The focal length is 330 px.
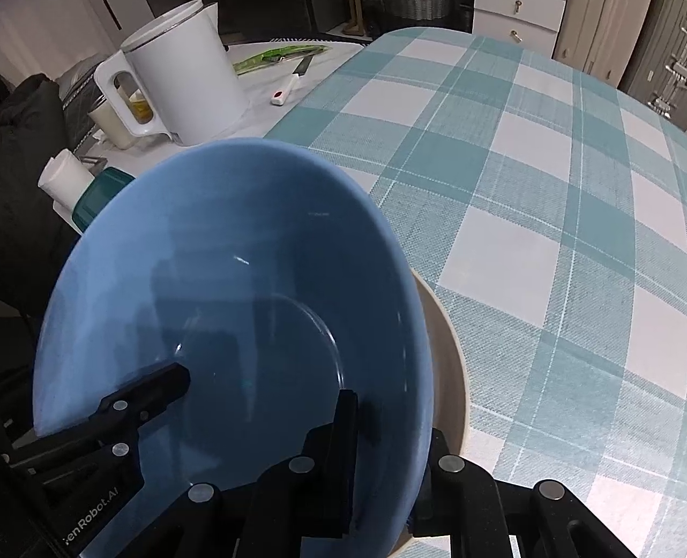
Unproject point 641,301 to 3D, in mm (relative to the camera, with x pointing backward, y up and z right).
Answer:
(-179, -8, 233)

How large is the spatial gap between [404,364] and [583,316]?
7.30 inches

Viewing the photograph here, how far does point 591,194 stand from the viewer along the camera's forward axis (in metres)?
0.228

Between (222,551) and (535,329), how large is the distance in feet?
0.684

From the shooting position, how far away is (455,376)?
0.141 meters

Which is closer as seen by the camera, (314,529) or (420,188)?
(314,529)

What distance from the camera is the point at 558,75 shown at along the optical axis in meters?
0.319

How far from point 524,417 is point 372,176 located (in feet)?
0.699

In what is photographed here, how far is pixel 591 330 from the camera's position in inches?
7.07

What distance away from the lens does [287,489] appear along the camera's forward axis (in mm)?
64

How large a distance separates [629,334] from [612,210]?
119 mm

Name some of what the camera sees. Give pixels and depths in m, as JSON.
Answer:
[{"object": "beige plate", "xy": [451, 358], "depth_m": 0.145}, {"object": "tablecloth", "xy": [545, 230], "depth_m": 0.219}, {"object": "checked table", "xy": [572, 219], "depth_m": 0.219}, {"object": "plain blue bowl", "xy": [229, 294], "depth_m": 0.164}]

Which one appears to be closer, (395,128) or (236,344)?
(236,344)

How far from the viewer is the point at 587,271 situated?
19.8 centimetres

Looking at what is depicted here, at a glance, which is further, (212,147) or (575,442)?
(575,442)

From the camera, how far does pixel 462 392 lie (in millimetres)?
134

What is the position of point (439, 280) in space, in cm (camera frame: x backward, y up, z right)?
(-21.3, -0.1, 6.4)

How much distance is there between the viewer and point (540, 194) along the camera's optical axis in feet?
0.767
